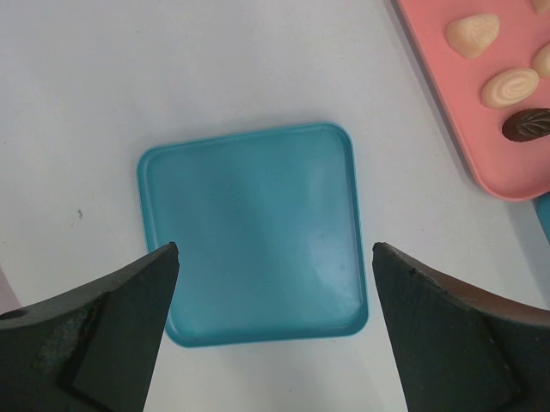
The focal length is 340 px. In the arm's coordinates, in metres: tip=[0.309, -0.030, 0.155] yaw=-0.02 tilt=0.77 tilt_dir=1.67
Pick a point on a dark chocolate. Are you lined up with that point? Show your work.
Dark chocolate: at (528, 124)
Where the gripper would land if it went straight down: (295, 209)
Gap right in the picture ≈ 0.180 m
Gap up in the picture ≈ 0.068 m
Picture right, in the arm's axes = (cos(yaw), sin(yaw)) = (cos(-0.02), sin(-0.02)) = (1.000, -0.020)
Picture up, in the arm's axes = (-sin(yaw), cos(yaw)) = (0.020, 1.000)
Move = gap right × picture right + gap up × picture up = 0.180 × (1.000, -0.020) + 0.068 × (0.020, 1.000) = (0.181, 0.064) m
New position = tip + move = (0.309, -0.030) + (0.181, 0.064) = (0.490, 0.034) m
Length of the move = √(0.181² + 0.064²) = 0.192 m
Lined up (within 0.02 m)? 0.192 ≥ 0.02, so no
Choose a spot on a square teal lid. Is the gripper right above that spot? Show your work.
Square teal lid: at (256, 208)
Where the gripper would land if it went straight down: (295, 209)
Gap right in the picture ≈ -0.034 m
Gap up in the picture ≈ 0.001 m
Picture right, in the arm's axes = (cos(yaw), sin(yaw)) = (cos(-0.02), sin(-0.02)) = (1.000, -0.020)
Picture up, in the arm's axes = (-sin(yaw), cos(yaw)) = (0.020, 1.000)
Move = gap right × picture right + gap up × picture up = -0.034 × (1.000, -0.020) + 0.001 × (0.020, 1.000) = (-0.034, 0.002) m
New position = tip + move = (0.309, -0.030) + (-0.034, 0.002) = (0.275, -0.028) m
Length of the move = √((-0.034)² + 0.002²) = 0.034 m
Lined up (within 0.02 m)? 0.034 ≥ 0.02, so no
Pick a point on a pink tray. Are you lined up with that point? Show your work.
Pink tray: at (512, 171)
Where the gripper would land if it went straight down: (295, 209)
Gap right in the picture ≈ 0.178 m
Gap up in the picture ≈ 0.033 m
Picture right, in the arm's axes = (cos(yaw), sin(yaw)) = (cos(-0.02), sin(-0.02)) = (1.000, -0.020)
Picture up, in the arm's axes = (-sin(yaw), cos(yaw)) = (0.020, 1.000)
Move = gap right × picture right + gap up × picture up = 0.178 × (1.000, -0.020) + 0.033 × (0.020, 1.000) = (0.179, 0.029) m
New position = tip + move = (0.309, -0.030) + (0.179, 0.029) = (0.488, -0.001) m
Length of the move = √(0.179² + 0.029²) = 0.181 m
Lined up (within 0.02 m)? 0.181 ≥ 0.02, so no
